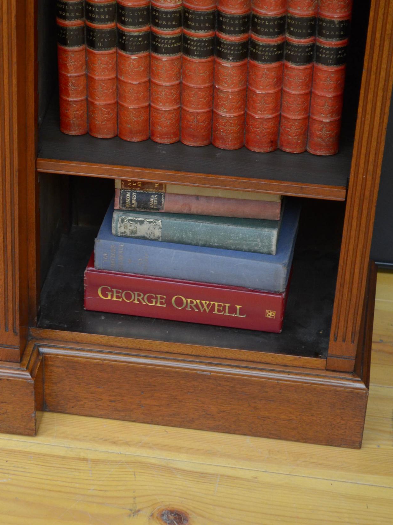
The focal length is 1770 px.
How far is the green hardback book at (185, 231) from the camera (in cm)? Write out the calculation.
Endpoints: (113, 218), (278, 238)
Physical size ≈ 19.9 cm
Size in pixels = √((278 − 113)² + (238 − 218)²) = 166 px
Depth = focal length × physical size / size in pixels = 1770 × 19.9 / 166 = 212.2 cm
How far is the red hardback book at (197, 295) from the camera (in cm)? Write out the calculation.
Endpoints: (84, 280), (283, 321)
Physical size ≈ 24.5 cm
Size in pixels = √((283 − 84)² + (321 − 280)²) = 203 px
Depth = focal length × physical size / size in pixels = 1770 × 24.5 / 203 = 213.6 cm
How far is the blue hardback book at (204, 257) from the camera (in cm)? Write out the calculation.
Endpoints: (101, 222), (293, 248)
Physical size ≈ 23.2 cm
Size in pixels = √((293 − 101)² + (248 − 222)²) = 194 px
Depth = focal length × physical size / size in pixels = 1770 × 23.2 / 194 = 211.7 cm
